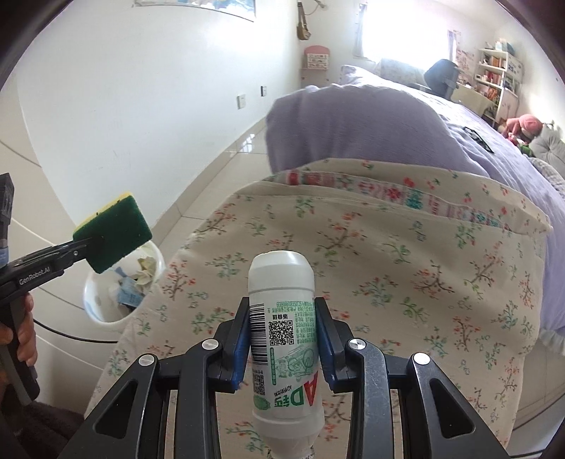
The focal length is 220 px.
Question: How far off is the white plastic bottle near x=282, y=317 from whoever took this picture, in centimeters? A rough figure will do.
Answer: approximately 9 cm

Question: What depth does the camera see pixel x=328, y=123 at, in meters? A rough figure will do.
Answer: approximately 0.22 m

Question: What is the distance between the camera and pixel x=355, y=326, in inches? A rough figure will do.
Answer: approximately 9 in

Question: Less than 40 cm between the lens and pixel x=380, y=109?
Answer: yes

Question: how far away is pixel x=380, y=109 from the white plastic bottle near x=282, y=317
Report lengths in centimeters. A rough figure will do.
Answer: approximately 24 cm

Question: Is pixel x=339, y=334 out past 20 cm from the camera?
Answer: no

